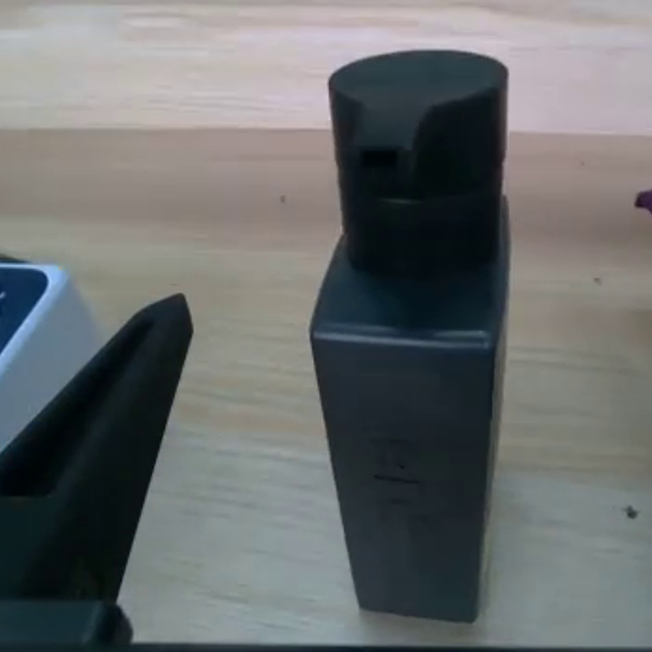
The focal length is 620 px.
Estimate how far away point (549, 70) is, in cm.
38.7
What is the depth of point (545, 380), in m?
0.238
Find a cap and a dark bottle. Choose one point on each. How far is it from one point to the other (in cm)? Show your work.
Cap: at (418, 139), depth ≈ 9.4 cm
Dark bottle: at (412, 357), depth ≈ 10.2 cm
Offset in the image plane ≈ 3.3 cm
Depth offset = 10.2 - 9.4 = 0.8 cm
Total distance = √(offset in the image plane² + depth offset²) = √(3.3² + 0.8²) = 3.4 cm
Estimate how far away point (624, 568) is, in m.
0.174
